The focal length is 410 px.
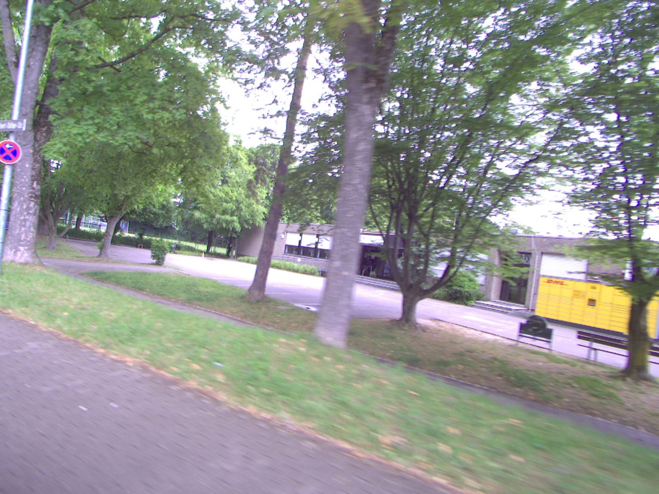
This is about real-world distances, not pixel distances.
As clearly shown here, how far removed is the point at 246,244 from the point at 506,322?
1321 inches

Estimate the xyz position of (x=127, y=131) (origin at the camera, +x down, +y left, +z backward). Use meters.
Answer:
(-2.90, 5.29, -10.45)

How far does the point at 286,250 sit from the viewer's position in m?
41.0

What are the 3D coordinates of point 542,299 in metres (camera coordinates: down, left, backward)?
(2.43, -10.06, -19.65)

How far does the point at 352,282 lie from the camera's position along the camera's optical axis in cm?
558

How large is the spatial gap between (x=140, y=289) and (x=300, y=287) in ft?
30.6

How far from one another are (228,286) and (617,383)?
1415cm

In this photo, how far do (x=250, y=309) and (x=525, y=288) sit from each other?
19269mm

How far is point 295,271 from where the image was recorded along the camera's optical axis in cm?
3500

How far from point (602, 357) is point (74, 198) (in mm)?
25667

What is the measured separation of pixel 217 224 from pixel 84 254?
73.8ft

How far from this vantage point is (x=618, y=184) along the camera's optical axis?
28.8 ft

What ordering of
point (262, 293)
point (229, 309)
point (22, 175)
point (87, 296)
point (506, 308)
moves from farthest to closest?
point (506, 308) → point (262, 293) → point (229, 309) → point (22, 175) → point (87, 296)

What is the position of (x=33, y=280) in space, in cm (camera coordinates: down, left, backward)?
(62, 573, -760)

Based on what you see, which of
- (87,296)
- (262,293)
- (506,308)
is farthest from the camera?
(506,308)

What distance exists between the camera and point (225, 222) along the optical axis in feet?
136

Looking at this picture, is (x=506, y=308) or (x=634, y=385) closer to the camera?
(x=634, y=385)

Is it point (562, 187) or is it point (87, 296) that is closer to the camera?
point (87, 296)

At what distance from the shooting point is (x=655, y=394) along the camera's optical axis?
9596 mm

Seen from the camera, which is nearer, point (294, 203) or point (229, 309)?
point (229, 309)

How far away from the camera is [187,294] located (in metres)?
14.6

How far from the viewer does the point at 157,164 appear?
45.9 feet

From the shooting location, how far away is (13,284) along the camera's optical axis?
6.88 metres
